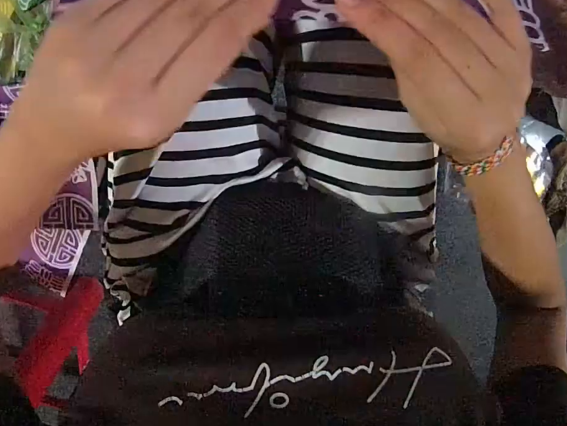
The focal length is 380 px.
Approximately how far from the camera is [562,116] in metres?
0.72

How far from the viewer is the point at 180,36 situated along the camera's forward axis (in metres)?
0.13

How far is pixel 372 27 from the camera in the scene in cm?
15.4

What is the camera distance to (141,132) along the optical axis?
13.4 centimetres

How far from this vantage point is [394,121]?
0.26m

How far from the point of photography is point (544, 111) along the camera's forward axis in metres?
0.74

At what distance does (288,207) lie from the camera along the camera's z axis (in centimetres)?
33.4
